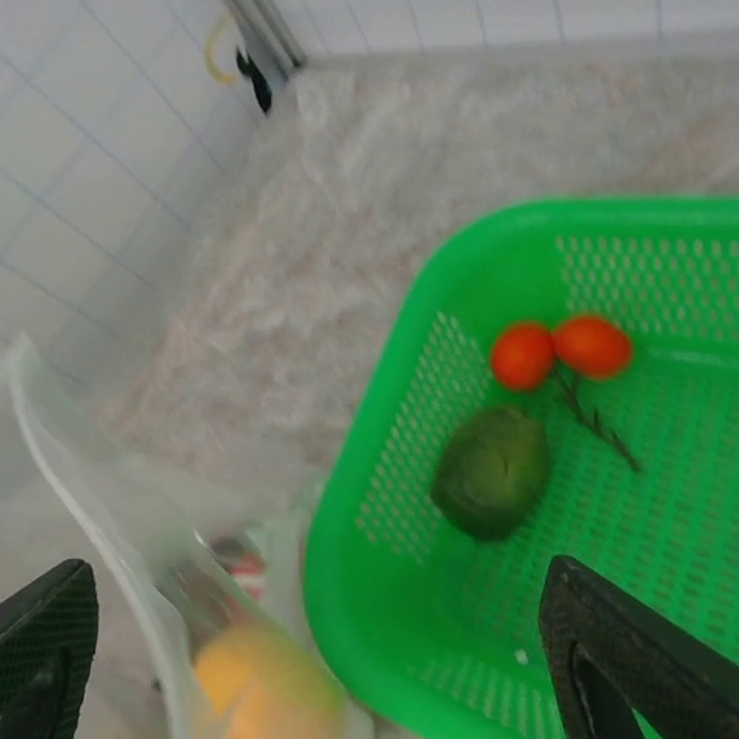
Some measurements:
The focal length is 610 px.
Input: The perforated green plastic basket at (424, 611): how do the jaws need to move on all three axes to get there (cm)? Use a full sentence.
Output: Reaching the perforated green plastic basket means the fingers travel 6.2 centimeters to the right, 19.4 centimeters down and 17.2 centimeters forward.
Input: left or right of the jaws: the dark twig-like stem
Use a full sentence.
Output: In this image, the dark twig-like stem sits on the gripper's right.
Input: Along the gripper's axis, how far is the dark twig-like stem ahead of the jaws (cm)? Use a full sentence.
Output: The axial distance from the jaws to the dark twig-like stem is 25.1 centimeters.
